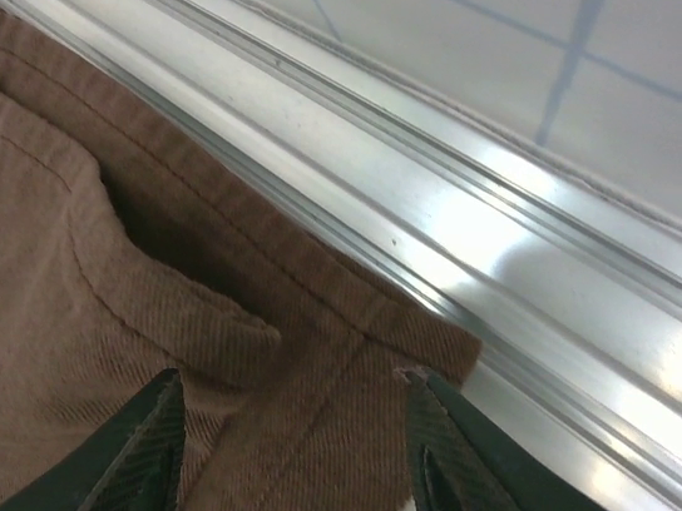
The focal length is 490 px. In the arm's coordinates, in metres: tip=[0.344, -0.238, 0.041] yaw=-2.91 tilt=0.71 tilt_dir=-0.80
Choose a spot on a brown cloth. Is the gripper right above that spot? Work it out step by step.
Brown cloth: at (296, 342)
Going straight down, the gripper lands at: (342, 372)
Error right in the picture ≈ -0.012 m
Error up in the picture ≈ 0.007 m
Picture right, in the arm's axes = (cos(yaw), sin(yaw)) = (cos(-2.91), sin(-2.91)) = (-0.973, -0.230)
Picture up, in the arm's axes = (-sin(yaw), cos(yaw)) = (0.230, -0.973)
Move = error right · picture right + error up · picture up = -0.012 · (-0.973, -0.230) + 0.007 · (0.230, -0.973) = (0.013, -0.004) m
New position = tip + move = (0.344, -0.238) + (0.013, -0.004) = (0.357, -0.242) m
Length of the move = √(0.013² + (-0.004)²) = 0.014 m
Lined up (within 0.02 m)? 0.014 < 0.02, so yes
